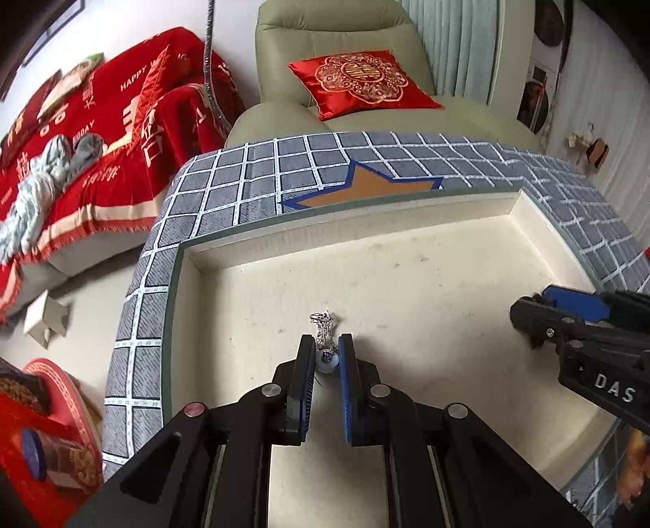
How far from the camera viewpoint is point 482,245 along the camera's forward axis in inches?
6.85

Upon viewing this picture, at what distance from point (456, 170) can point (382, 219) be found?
0.158 meters

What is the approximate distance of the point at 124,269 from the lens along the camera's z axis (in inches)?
35.67

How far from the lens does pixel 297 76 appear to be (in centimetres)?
69.1

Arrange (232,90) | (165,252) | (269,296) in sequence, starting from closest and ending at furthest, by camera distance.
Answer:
(269,296)
(165,252)
(232,90)

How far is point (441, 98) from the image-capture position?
0.724 metres

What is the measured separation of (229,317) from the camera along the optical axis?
147mm

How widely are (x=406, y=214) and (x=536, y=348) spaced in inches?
5.30

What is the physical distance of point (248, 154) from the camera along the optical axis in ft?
0.922

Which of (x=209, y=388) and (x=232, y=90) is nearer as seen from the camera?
(x=209, y=388)

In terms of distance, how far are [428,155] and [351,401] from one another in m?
0.295

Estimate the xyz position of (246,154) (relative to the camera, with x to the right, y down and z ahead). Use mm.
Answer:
(-104, -156, 280)

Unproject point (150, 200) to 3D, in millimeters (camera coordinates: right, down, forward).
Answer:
(-558, -242, 614)

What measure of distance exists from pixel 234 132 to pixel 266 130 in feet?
0.321

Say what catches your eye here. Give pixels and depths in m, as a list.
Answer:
- pale bead pendant (327,362): 0.126 m
- cream tray (406,211): 0.170 m

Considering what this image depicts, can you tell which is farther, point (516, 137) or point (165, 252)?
point (516, 137)

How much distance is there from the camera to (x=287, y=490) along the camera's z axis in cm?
8.9

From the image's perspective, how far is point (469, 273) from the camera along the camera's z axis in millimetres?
158
